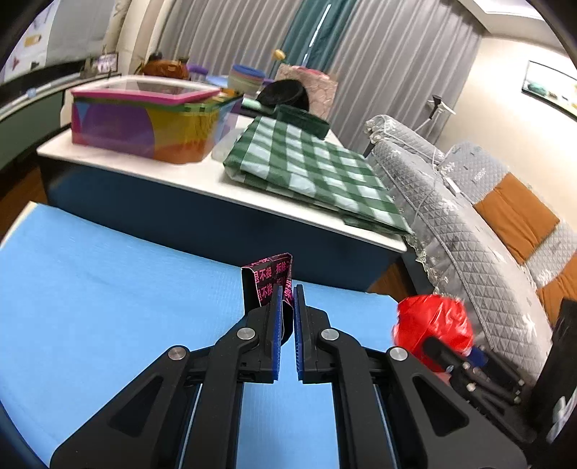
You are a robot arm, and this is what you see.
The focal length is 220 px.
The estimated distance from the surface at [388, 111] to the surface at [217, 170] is 213.9 centimeters.
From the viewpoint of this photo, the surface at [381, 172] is 129.8 centimeters away.
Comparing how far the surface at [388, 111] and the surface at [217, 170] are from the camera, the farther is the surface at [388, 111].
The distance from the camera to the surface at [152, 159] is 22.4 centimeters.
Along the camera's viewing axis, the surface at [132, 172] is 19.7 centimeters out.
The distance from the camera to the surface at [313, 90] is 61.3 centimeters.
